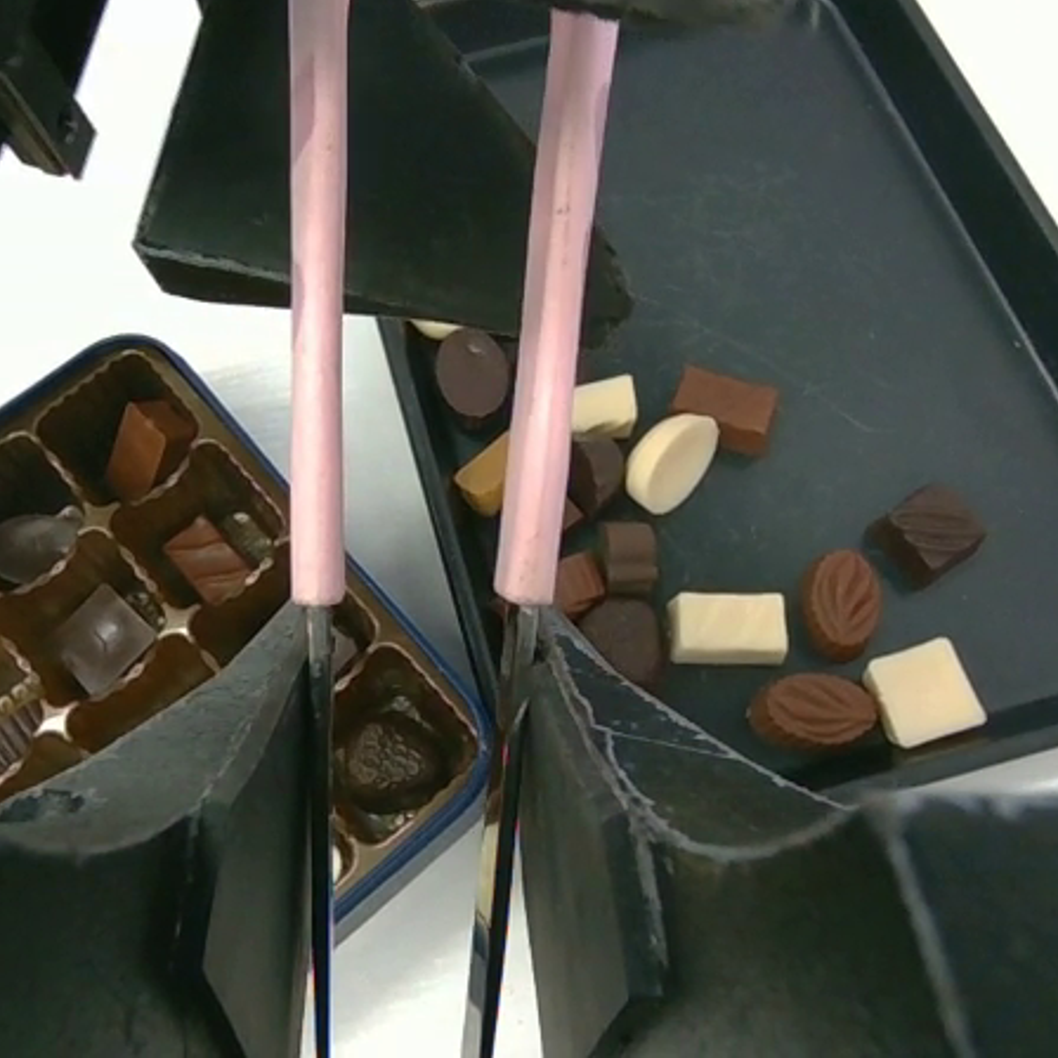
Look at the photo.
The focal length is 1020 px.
From where the picture was taken, the chocolate located at [924, 532] is about 32 centimeters away.
The width across the chocolate located at [924, 532] works out to 3 centimeters.
Straight-line distance, the chocolate located at [924, 532] to the black tray located at [848, 260]: 12 centimeters.
